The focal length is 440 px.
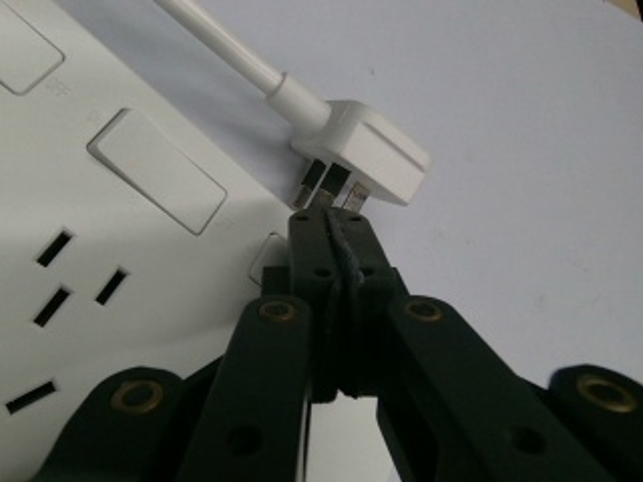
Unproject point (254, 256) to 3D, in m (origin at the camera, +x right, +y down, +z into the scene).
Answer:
(-0.016, 0.004, 0.102)

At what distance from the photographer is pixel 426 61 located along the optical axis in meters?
0.20

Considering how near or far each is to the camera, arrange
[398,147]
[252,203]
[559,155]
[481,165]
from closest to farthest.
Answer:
[252,203]
[398,147]
[481,165]
[559,155]

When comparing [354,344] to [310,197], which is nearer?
[354,344]

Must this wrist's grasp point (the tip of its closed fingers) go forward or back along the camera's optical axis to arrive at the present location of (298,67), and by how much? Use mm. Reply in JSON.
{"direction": "forward", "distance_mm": 45}

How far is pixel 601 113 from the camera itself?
318 mm

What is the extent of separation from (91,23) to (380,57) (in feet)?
0.37

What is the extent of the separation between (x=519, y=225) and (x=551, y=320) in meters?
0.05

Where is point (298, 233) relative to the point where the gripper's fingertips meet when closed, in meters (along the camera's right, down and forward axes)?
(-0.008, -0.004, -0.013)

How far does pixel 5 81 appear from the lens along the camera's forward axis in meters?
0.08

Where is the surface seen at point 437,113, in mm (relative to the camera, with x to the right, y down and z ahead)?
(52, -58, 201)

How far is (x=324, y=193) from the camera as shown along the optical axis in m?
0.13

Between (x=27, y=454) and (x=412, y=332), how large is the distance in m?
0.07

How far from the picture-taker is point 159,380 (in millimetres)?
60

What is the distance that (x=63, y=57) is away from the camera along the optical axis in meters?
0.09

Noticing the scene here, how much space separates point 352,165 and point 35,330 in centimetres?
8.4

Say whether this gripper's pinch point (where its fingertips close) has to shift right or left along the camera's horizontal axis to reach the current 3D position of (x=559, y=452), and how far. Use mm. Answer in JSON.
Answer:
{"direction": "right", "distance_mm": 23}

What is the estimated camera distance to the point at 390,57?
0.623 feet

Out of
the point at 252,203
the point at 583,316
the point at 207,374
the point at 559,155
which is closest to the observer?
the point at 207,374

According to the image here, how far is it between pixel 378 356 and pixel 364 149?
0.06 meters

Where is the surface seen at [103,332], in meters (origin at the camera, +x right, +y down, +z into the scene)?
(-0.042, 0.017, 0.081)

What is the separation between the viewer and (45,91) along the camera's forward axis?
0.272 ft

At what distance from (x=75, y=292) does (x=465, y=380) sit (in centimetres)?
6.9

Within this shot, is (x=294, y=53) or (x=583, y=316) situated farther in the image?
(x=583, y=316)

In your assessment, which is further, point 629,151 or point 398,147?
point 629,151

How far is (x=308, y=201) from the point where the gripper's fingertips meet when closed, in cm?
2.8

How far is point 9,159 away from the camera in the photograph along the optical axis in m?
0.08
